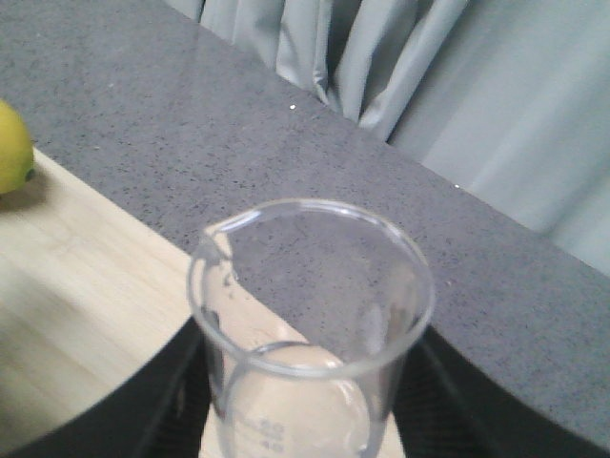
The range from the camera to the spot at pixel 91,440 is 6.4 cm.
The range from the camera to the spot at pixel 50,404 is 22.6 cm.
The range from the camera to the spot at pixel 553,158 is 49.2 cm.
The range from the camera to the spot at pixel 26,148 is 28.0 cm.
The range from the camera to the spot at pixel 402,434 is 10.7 cm.
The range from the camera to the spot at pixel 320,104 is 57.0 cm.
